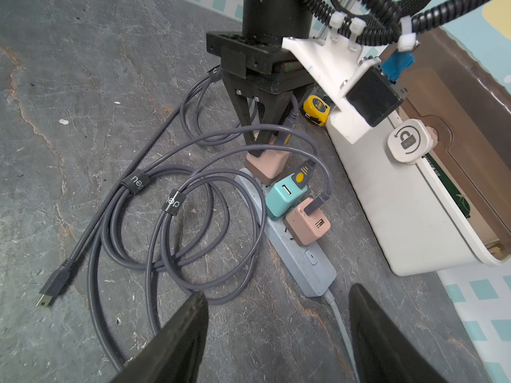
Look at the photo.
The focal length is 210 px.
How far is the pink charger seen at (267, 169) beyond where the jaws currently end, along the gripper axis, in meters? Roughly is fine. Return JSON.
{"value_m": 0.16}

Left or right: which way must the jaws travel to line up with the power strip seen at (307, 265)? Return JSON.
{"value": "right"}

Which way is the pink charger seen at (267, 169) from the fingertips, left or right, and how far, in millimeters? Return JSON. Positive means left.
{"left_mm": 10}

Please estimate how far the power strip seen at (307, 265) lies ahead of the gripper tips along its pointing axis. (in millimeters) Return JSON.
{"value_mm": 129}

